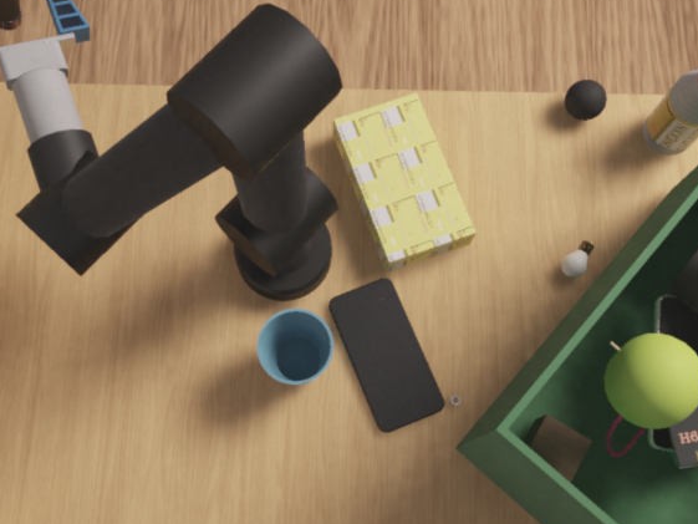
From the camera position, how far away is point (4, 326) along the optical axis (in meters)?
0.878

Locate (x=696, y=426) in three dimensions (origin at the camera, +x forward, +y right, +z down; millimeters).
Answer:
(731, 301, 143)

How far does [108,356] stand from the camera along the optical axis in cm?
87.1

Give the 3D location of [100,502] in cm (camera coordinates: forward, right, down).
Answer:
(83.0, -25.2, 24.3)

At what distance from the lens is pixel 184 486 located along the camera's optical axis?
32.92 inches

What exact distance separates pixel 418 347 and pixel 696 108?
374mm

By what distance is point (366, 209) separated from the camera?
2.928 ft

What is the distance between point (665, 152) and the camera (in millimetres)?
945

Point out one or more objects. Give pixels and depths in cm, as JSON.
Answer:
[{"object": "block", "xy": [558, 444], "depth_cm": 80.6}, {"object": "ball", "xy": [585, 100], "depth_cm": 92.1}, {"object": "bottle", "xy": [689, 108], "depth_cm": 86.0}, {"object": "box", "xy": [402, 182], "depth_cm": 89.0}]

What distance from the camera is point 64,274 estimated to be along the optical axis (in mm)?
896

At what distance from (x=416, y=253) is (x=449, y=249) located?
53mm

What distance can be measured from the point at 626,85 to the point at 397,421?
3.892 ft

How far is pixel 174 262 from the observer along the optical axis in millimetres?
902

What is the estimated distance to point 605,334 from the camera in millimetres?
887

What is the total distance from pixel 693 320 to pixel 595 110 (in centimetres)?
26.3
